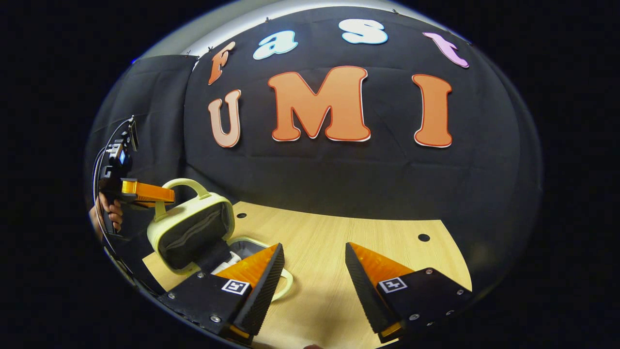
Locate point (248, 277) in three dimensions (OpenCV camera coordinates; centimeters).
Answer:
(-4.6, 7.9, 8.1)

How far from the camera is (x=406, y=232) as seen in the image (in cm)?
53.1

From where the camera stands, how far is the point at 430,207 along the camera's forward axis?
1.721 feet

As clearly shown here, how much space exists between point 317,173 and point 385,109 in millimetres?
371

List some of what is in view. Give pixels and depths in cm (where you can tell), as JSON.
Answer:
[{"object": "light wooden table", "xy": [327, 249], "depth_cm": 50.1}, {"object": "pale yellow suitcase", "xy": [193, 228]}]

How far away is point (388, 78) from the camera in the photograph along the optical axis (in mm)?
372

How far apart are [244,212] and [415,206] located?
826 mm

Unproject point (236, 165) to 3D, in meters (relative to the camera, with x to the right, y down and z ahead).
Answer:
(-0.391, -0.077, 0.722)

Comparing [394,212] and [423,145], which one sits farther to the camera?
[394,212]

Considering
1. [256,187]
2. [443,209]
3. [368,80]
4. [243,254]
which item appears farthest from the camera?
[256,187]

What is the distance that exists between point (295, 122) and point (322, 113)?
0.108 metres

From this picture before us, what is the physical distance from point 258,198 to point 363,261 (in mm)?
747

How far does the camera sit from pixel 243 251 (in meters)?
0.460

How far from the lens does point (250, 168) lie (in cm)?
70.1

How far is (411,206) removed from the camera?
554 millimetres

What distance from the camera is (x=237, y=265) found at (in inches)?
3.77

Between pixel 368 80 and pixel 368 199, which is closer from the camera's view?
pixel 368 80

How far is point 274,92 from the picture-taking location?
0.516m
